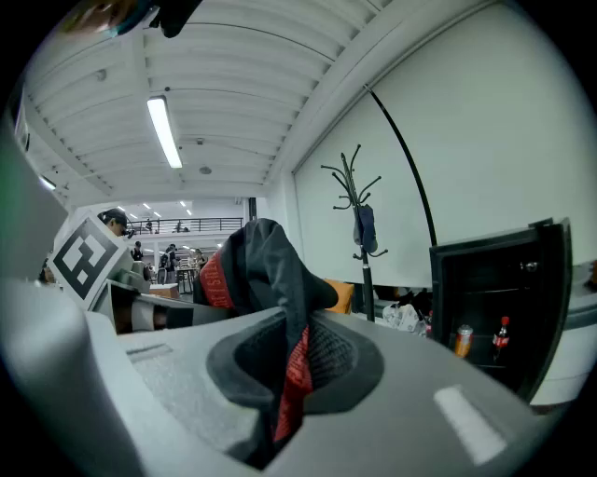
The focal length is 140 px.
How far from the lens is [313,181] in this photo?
1876mm

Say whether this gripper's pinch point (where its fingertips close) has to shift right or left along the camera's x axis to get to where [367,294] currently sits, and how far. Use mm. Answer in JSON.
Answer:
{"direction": "right", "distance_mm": 403}

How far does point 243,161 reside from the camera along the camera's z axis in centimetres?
234.3

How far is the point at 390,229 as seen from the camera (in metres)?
0.981

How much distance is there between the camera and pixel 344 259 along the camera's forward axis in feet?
4.724

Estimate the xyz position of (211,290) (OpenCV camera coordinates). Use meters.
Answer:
(-0.096, 0.057, 0.132)

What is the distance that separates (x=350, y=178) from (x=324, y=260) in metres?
1.138

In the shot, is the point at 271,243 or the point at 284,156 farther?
the point at 284,156

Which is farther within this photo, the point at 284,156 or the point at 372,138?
the point at 284,156

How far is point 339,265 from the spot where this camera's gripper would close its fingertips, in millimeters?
1493

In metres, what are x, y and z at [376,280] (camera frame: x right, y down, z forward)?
(0.653, 0.371, 1.093)

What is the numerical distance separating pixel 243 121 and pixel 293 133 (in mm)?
705

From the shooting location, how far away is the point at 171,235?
4.711 m

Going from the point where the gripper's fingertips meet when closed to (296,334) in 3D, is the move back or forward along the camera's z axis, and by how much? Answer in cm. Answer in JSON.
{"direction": "back", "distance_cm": 1.9}

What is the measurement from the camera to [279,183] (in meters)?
2.485

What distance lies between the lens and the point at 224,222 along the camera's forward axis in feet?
20.194

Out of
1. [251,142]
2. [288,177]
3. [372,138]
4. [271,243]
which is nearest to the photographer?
[271,243]

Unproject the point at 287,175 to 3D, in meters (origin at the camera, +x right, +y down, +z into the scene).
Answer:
(-0.219, -1.107, 2.379)

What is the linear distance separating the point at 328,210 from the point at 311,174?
0.682m

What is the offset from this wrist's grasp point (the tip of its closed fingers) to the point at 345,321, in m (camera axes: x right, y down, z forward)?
(0.036, 0.002, -0.025)

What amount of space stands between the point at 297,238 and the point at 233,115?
197.5cm

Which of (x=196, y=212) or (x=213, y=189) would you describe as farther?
(x=196, y=212)

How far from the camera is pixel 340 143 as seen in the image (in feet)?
4.481

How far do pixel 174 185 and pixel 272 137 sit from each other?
2324 millimetres

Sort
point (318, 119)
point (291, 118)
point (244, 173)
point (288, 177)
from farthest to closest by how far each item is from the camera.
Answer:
1. point (244, 173)
2. point (288, 177)
3. point (291, 118)
4. point (318, 119)

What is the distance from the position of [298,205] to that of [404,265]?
5.919 ft

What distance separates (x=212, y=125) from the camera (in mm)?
1394
